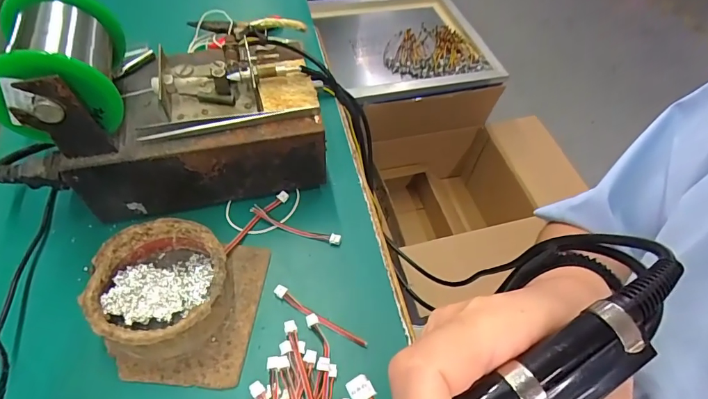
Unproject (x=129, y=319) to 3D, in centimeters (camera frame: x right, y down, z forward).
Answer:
(-14.4, 7.7, 27.2)

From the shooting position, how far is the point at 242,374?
10.68 inches

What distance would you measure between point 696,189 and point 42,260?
424 mm

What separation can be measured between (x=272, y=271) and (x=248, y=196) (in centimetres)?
7.1

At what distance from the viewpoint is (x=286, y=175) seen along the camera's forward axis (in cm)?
34.0

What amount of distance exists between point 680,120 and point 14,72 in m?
0.394

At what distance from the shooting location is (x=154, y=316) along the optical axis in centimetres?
27.8

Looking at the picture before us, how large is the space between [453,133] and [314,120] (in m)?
0.929

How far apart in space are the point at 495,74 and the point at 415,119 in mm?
238

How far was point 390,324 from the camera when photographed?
0.972 ft

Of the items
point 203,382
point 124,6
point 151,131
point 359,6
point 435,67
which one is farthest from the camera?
point 359,6

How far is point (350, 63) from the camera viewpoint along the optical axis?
105.5 centimetres

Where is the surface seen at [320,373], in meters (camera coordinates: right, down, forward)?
(-0.021, 0.110, 0.264)

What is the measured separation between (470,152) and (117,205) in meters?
1.090

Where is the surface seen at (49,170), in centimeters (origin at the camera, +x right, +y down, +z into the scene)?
(-21.0, -2.0, 29.4)

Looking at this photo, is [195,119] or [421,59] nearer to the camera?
[195,119]

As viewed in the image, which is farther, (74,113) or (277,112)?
(277,112)

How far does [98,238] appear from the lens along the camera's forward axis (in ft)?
1.069

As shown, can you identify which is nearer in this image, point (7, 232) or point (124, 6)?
point (7, 232)

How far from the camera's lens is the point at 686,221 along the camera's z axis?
213 mm

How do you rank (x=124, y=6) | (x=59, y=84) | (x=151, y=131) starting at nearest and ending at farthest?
(x=59, y=84)
(x=151, y=131)
(x=124, y=6)

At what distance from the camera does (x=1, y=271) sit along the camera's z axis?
29.9cm

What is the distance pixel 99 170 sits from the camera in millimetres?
284
